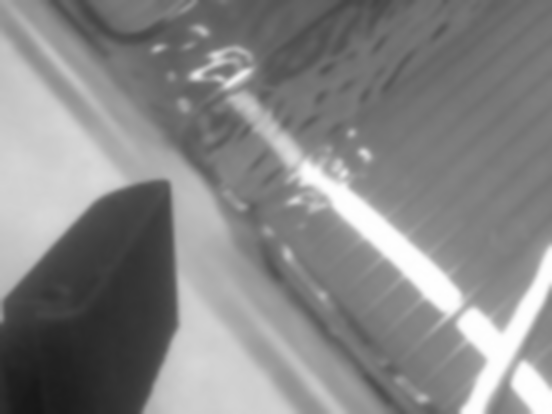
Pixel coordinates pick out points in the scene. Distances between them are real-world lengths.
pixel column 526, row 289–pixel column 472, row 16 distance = 118 millimeters
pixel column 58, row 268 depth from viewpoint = 76 millimeters
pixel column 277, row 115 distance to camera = 261 millimeters
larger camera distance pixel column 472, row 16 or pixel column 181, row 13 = Pixel column 472, row 16
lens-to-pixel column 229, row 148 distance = 258 millimeters
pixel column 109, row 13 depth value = 290 millimeters
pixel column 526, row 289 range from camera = 229 millimeters
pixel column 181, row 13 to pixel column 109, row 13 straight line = 109 millimeters
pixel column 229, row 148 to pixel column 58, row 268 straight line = 185 millimeters
